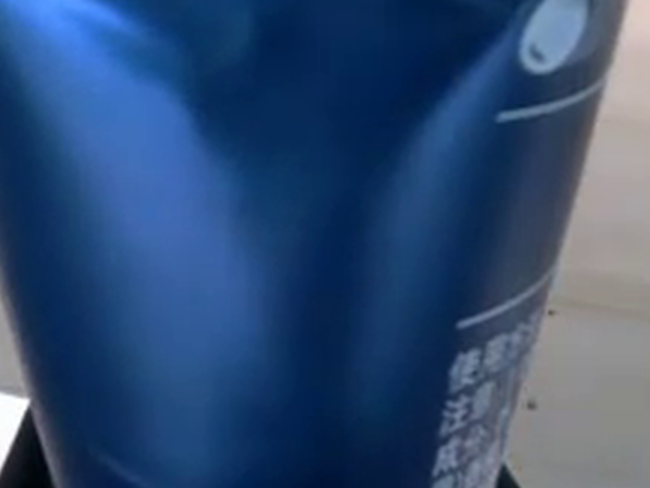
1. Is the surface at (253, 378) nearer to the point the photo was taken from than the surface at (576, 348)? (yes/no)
yes
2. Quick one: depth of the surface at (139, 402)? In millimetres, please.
~55mm
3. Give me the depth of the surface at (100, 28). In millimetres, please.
~46mm
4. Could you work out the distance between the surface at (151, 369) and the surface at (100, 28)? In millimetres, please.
~19mm
